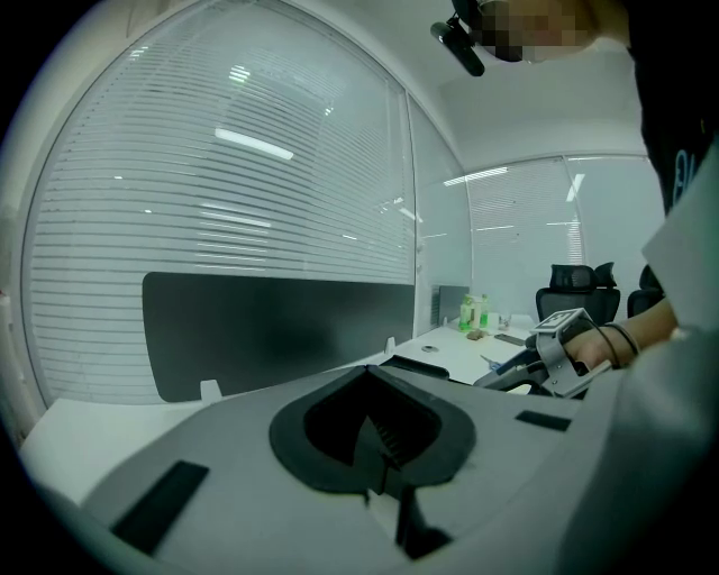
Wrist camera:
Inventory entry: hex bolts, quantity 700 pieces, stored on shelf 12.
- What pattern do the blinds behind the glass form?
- They form a pattern of thin, parallel horizontal stripes.
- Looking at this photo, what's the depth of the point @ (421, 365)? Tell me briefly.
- Roughly 33.9 centimeters.
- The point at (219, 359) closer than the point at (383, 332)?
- Yes
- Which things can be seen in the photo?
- The view includes a white desk, a dark desk divider, window blinds, black office chairs, green bottles, a person and a hand-held device.
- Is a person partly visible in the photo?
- Yes, on the right side.
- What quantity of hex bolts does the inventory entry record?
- The entry records a quantity of 700 pieces of hex bolts.
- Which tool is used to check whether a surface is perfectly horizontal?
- A spirit level.
